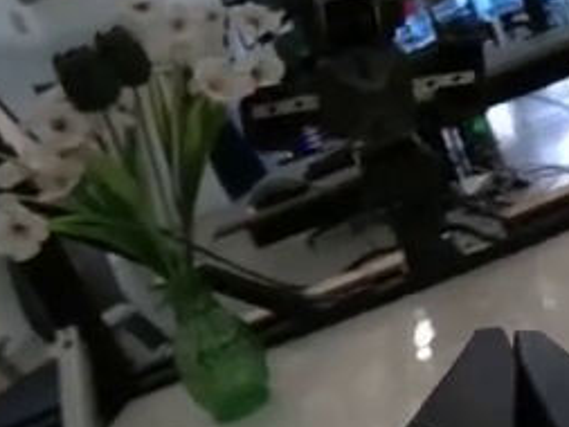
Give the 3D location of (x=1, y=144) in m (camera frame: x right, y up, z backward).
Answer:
(-0.265, 0.065, -0.778)

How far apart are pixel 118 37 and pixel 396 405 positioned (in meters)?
0.339

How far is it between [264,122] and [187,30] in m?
0.091

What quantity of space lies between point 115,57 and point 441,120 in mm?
246

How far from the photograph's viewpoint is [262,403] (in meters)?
0.660

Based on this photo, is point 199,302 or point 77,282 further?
point 77,282

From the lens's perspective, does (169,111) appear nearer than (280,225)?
Yes

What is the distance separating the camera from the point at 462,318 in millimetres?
637

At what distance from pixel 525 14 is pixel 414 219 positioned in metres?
1.061

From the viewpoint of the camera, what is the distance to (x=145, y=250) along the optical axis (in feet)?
2.001

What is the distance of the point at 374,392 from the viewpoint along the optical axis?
578 millimetres

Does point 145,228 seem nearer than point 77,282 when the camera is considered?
Yes

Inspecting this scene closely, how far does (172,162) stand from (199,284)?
0.346 feet

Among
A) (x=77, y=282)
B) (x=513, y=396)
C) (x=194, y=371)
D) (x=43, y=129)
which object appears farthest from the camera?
(x=77, y=282)

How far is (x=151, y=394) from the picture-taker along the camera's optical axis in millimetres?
827

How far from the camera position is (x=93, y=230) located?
1.944ft

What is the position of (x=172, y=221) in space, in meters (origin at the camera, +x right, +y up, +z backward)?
(-0.085, -0.007, -0.612)

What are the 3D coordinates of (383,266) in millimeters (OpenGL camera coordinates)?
(118, -63, -854)

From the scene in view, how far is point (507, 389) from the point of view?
79 millimetres

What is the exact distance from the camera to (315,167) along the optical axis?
1.437m

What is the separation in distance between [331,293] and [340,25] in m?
0.351

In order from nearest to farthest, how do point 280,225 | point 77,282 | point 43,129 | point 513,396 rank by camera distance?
point 513,396 < point 43,129 < point 77,282 < point 280,225

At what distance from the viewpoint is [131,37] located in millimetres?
575
